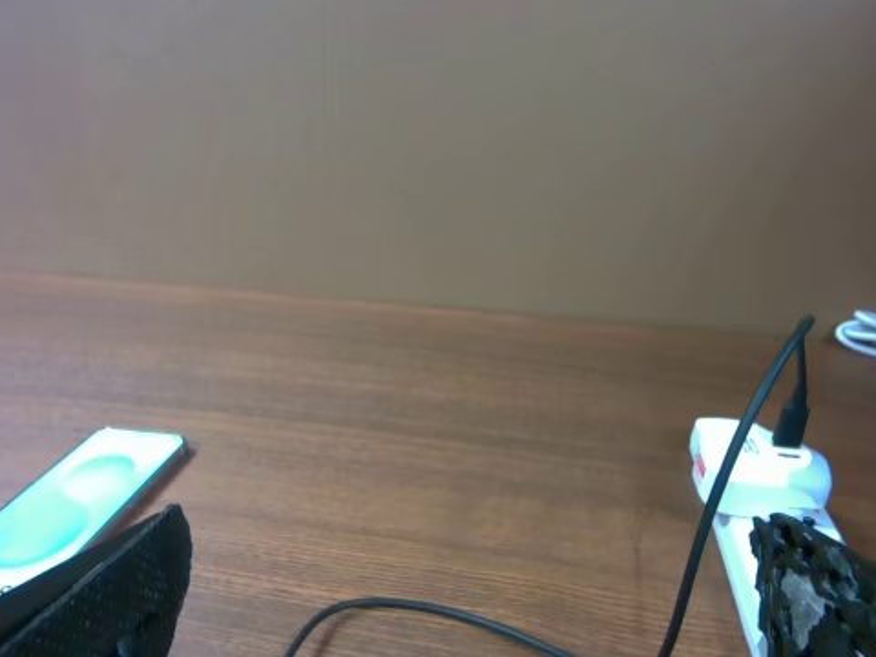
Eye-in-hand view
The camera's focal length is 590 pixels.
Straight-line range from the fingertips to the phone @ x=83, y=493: 35.4 centimetres.
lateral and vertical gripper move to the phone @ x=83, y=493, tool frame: 23.7 centimetres left, 16.6 centimetres down.
